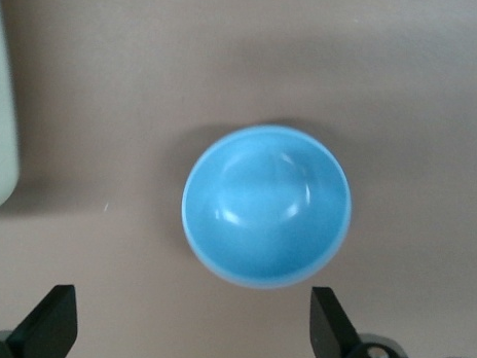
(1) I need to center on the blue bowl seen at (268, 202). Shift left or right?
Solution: Right.
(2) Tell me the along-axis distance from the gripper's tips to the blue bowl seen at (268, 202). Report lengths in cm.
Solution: 18.6 cm.
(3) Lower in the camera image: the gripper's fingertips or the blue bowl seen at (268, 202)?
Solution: The gripper's fingertips.
